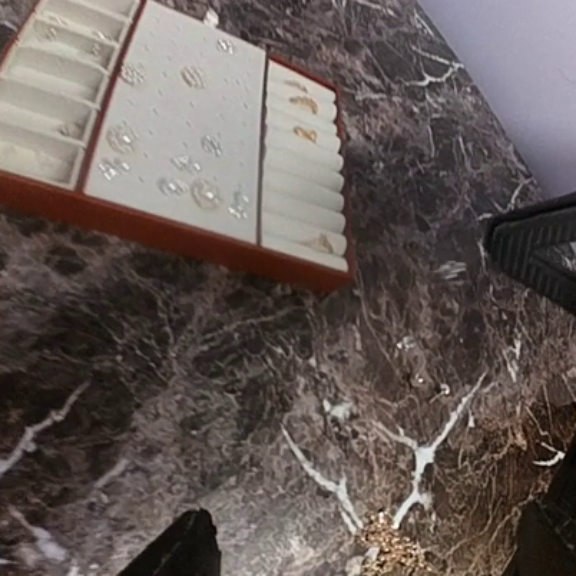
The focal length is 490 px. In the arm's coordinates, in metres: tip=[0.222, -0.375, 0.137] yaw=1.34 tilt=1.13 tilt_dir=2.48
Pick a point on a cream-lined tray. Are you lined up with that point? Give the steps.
Cream-lined tray: at (152, 122)
Spot straight below the gripper: (166, 528)
Gap right in the image ≈ -0.051 m
Gap up in the image ≈ 0.179 m
Image right, in the arm's axes = (cos(yaw), sin(yaw)) = (cos(1.34), sin(1.34)) = (0.229, 0.973)
Image up, in the arm's axes = (-sin(yaw), cos(yaw)) = (-0.973, 0.229)
Move = gap right × image right + gap up × image up = -0.051 × (0.229, 0.973) + 0.179 × (-0.973, 0.229) = (-0.186, -0.009) m
New position = tip + move = (0.222, -0.375) + (-0.186, -0.009) = (0.036, -0.384) m
Distance to move = √((-0.186)² + (-0.009)²) = 0.186 m
Lined up (within 0.02 m)? 0.186 ≥ 0.02, so no
